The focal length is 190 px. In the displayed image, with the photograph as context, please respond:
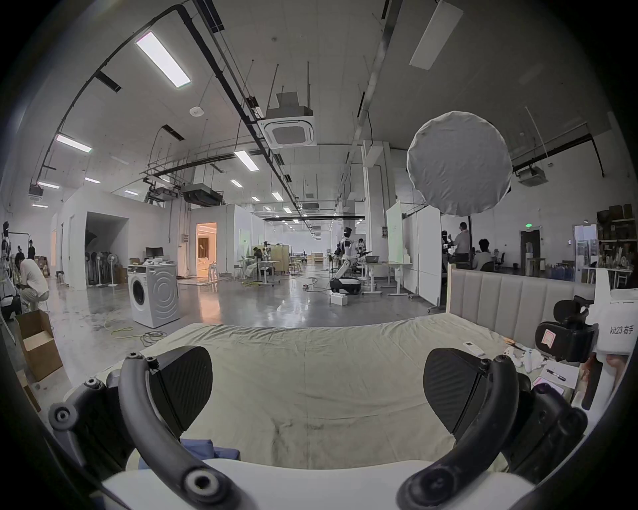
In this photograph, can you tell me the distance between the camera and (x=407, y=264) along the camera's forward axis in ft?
13.510

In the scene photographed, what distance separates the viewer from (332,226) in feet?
25.172

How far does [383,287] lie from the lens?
188.14 inches

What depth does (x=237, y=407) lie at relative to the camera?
43.8 cm

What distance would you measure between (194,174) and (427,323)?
861.6cm

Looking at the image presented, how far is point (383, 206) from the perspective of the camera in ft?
20.166

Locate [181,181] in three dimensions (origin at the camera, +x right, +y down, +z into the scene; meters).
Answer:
(-5.665, -3.072, 6.041)

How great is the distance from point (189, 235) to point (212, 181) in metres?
2.462

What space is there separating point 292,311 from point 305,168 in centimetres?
662.8

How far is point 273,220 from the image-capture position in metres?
7.711

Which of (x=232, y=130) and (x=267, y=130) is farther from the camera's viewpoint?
(x=232, y=130)

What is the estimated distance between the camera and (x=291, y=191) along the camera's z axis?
842.3cm

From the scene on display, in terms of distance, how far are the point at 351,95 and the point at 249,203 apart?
5.988 m

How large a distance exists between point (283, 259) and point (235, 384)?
22.921 ft

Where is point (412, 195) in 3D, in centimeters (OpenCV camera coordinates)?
(357.0, -233.7, 648.4)

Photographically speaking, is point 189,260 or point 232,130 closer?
point 232,130

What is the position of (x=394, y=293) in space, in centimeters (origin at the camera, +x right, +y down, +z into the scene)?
(172.9, 86.0, 409.7)

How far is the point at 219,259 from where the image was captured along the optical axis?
6.749 metres

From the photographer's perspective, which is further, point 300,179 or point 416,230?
point 300,179

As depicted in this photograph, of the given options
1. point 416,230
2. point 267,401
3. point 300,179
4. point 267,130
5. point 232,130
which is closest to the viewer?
point 267,401

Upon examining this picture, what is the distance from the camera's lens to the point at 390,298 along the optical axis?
12.077 feet

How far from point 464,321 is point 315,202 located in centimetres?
783.0

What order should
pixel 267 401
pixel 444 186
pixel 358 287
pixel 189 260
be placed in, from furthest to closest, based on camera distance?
1. pixel 189 260
2. pixel 358 287
3. pixel 444 186
4. pixel 267 401
